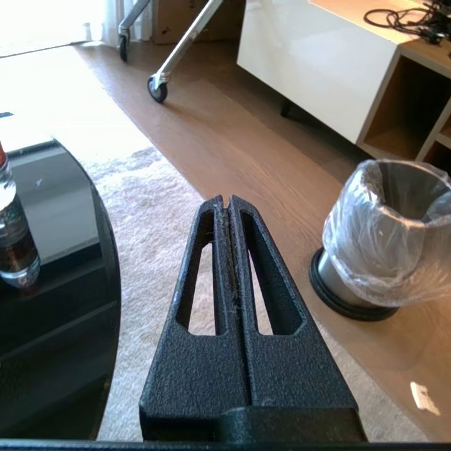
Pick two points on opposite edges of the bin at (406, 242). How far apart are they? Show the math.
True size: about 36.1 cm
Edges: (365, 321), (444, 172)
Apparent size = sqrt((444 - 365)^2 + (321 - 172)^2) = 169 px
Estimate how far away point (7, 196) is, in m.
0.480
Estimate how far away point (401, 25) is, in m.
1.082
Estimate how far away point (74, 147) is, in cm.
132.5
